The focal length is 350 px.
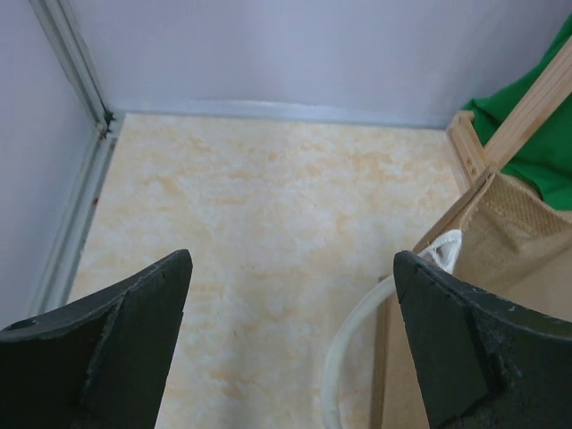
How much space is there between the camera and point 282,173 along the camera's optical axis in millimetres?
583

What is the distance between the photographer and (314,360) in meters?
0.43

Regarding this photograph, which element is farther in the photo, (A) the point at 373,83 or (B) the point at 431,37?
(A) the point at 373,83

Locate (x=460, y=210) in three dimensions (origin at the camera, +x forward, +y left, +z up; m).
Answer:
(0.279, -0.137, 0.004)

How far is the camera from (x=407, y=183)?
598 millimetres

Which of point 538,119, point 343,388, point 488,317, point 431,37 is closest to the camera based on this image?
point 488,317

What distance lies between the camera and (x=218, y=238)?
0.51 metres

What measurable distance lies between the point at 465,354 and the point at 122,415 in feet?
0.30

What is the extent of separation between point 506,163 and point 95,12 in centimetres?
67.8

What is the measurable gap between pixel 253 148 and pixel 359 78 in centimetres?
23.2

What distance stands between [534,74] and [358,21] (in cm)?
27.0

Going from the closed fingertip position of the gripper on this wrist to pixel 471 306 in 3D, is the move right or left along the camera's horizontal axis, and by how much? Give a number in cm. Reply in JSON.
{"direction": "right", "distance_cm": 4.4}

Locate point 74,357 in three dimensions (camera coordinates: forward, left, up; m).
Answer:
(0.071, 0.044, -0.029)

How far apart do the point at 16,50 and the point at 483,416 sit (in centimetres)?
59.3

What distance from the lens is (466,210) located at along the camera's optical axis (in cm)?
26.9

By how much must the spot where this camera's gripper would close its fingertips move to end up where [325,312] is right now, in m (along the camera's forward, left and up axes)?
(0.313, -0.046, -0.110)

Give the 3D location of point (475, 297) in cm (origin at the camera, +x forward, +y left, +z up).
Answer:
(9.3, -4.9, -2.2)

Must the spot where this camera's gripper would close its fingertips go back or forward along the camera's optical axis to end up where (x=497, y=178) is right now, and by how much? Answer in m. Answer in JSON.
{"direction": "forward", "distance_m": 0.120}

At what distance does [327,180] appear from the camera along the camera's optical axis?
584 millimetres

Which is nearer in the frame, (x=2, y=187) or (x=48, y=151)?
(x=2, y=187)

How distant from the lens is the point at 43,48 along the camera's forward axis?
493 mm

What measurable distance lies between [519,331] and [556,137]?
63.2cm

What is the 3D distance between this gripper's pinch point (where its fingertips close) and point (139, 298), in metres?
0.07

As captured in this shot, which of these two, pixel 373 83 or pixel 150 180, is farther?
pixel 373 83

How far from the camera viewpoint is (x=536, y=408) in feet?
0.21

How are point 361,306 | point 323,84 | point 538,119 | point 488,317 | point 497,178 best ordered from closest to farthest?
point 488,317 → point 497,178 → point 361,306 → point 538,119 → point 323,84

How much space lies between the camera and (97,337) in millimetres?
79
